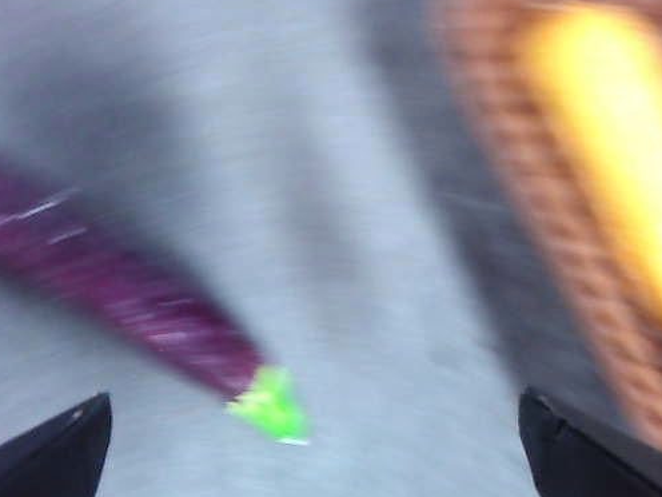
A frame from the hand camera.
(1) Quick one: is the yellow vegetable near x=607, y=83 right or left of the gripper in the frame?
Solution: Right.
(2) Is 20 cm forward too far, in the sense that the gripper's fingertips would go past the yellow vegetable near x=607, y=83? Answer yes or no.
Solution: Yes.
